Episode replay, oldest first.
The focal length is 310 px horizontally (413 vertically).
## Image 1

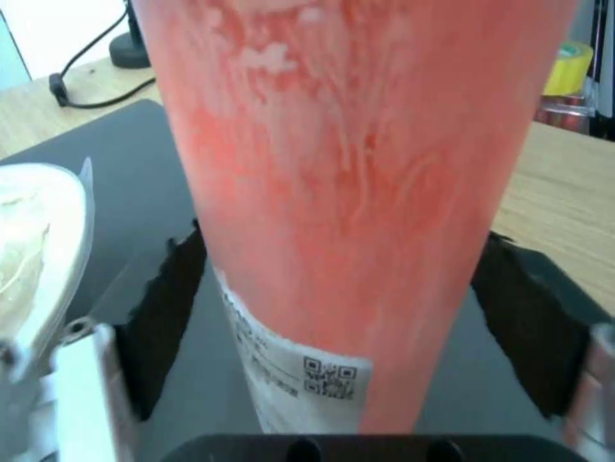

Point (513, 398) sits 181 millimeters from the camera.
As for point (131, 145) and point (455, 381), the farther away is point (131, 145).
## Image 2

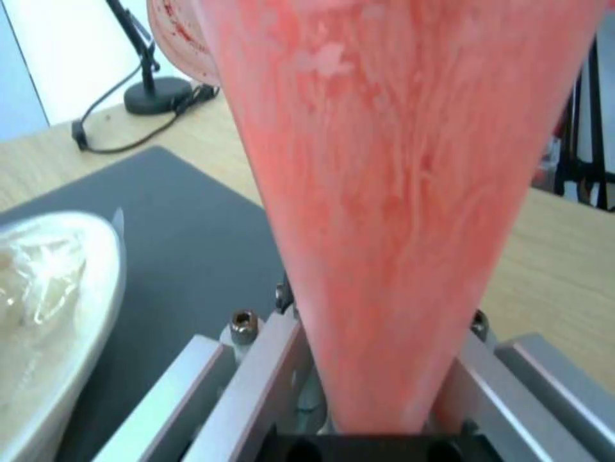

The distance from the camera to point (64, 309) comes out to 258 millimeters.
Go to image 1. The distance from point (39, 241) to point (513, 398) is 315 millimeters.
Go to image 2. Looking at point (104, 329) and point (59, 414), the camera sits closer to point (59, 414).
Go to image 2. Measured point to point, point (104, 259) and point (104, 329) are 65 millimeters apart.
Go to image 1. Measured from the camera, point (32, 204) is 216 millimeters away.
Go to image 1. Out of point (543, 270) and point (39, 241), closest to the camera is point (543, 270).
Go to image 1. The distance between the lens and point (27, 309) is 200 millimeters.
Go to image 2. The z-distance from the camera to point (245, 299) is 308 millimeters.
